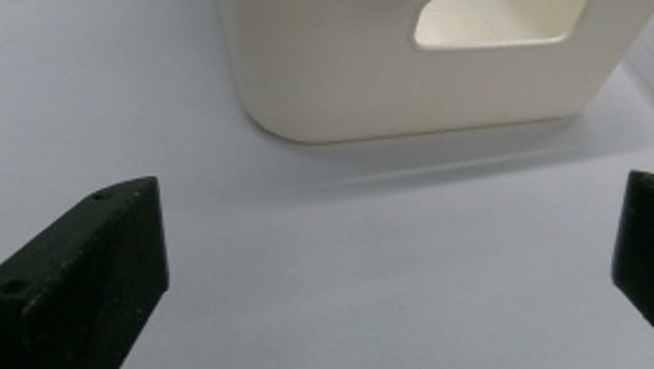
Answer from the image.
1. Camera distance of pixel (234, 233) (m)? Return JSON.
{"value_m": 0.19}
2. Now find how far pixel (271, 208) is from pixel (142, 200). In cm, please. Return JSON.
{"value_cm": 11}
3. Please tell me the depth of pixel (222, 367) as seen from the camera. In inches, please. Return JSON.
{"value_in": 6}
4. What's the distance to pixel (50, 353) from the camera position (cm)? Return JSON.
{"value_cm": 6}
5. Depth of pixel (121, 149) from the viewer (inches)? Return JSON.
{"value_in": 8}
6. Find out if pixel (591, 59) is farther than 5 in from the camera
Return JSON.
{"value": true}
